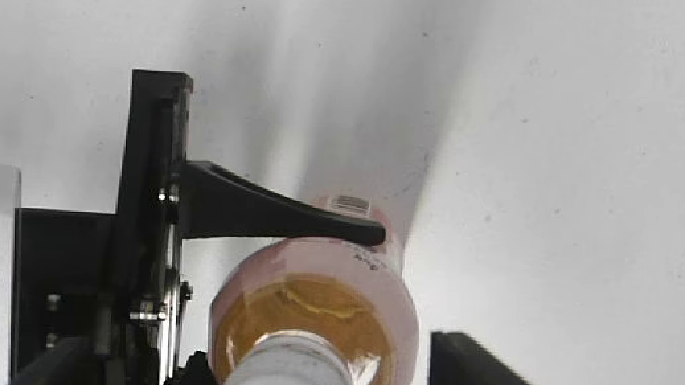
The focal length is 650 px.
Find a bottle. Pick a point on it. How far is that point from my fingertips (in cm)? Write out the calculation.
Where the fingertips would meet: pixel (262, 383), depth ≈ 12.1 cm
Bottle: pixel (314, 324), depth ≈ 16.9 cm
Ahead = object depth - fingertip depth = 16.9 - 12.1 = 4.8 cm
Right of the fingertips ≈ 1.3 cm
Down from the fingertips ≈ -0.5 cm
Straight-line distance = √(ahead² + right² + down²) = √(4.8² + 1.3² + (-0.5)²) = 5.0 cm
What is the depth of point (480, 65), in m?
0.322
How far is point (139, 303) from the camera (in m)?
0.200
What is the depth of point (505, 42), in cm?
31.8
